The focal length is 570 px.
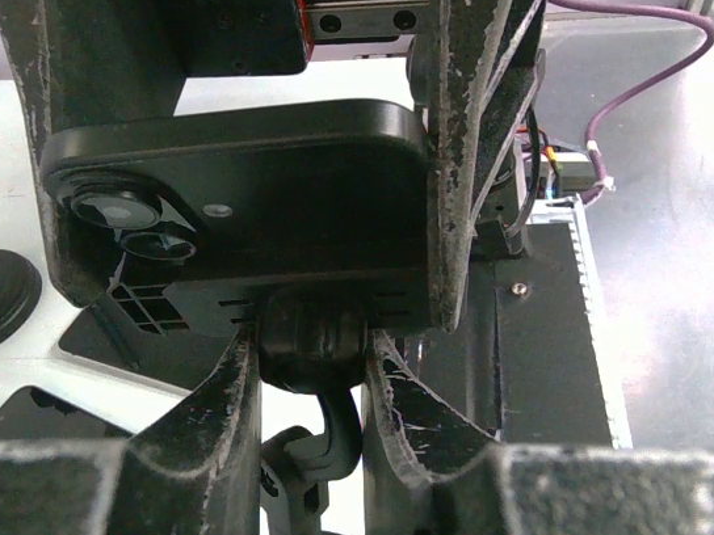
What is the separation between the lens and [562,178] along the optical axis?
1.542 feet

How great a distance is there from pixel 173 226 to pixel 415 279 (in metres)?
0.048

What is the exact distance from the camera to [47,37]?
104 mm

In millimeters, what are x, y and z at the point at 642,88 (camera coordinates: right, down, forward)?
(235, -148, 476)

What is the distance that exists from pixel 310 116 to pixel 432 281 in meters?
0.036

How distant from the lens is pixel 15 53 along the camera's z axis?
0.343 ft

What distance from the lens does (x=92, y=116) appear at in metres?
0.117

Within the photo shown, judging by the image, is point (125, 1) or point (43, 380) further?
point (43, 380)

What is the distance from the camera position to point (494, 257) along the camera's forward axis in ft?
1.359

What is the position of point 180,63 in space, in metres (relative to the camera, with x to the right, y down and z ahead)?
(-0.049, -0.057, 0.155)

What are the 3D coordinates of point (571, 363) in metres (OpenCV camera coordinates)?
(0.131, 0.059, 0.351)

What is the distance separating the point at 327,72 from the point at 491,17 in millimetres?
590

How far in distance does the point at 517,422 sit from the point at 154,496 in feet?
1.049

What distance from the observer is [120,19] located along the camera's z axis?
0.411 ft

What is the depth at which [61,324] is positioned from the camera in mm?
421

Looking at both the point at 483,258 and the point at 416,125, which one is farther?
the point at 483,258

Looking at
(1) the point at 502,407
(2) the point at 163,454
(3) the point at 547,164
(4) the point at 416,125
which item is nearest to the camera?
(2) the point at 163,454

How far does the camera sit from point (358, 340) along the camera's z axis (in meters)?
0.117

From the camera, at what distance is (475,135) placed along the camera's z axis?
9.6cm

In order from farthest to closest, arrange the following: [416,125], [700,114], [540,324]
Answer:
1. [700,114]
2. [540,324]
3. [416,125]

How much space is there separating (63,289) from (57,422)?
291mm

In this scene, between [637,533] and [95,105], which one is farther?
[95,105]

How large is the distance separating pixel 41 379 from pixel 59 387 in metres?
0.019
